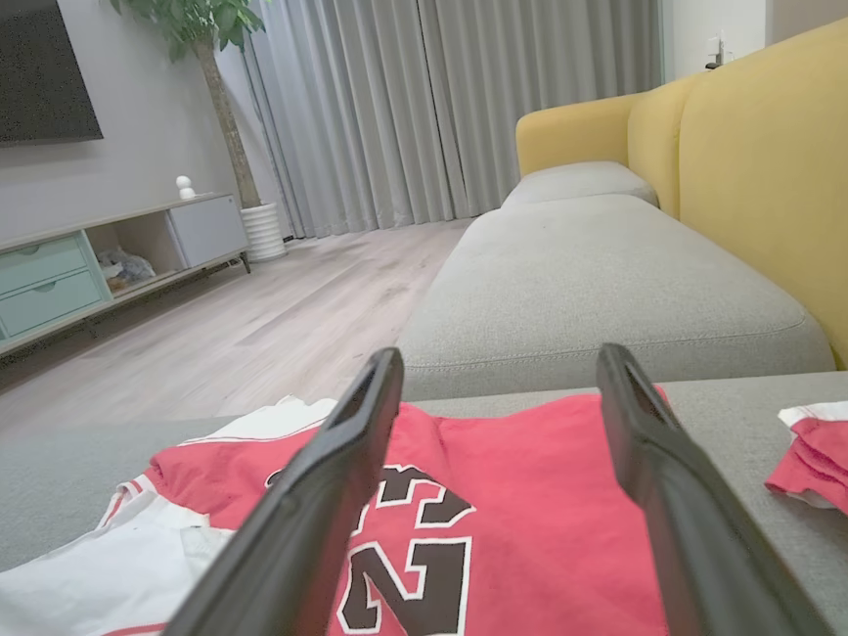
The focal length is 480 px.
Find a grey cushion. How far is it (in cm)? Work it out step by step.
Position in the image: (573, 275)
Opposite edges: (419, 304), (766, 279)
Apparent size = √((766 − 419)² + (304 − 279)²) = 348 px
True size ≈ 50.3 cm
Distance = focal length × true size ÷ apparent size = 480 × 50.3 ÷ 348 = 69.4 cm
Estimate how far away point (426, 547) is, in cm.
21.5
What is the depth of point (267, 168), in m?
3.651
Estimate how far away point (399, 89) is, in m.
3.410
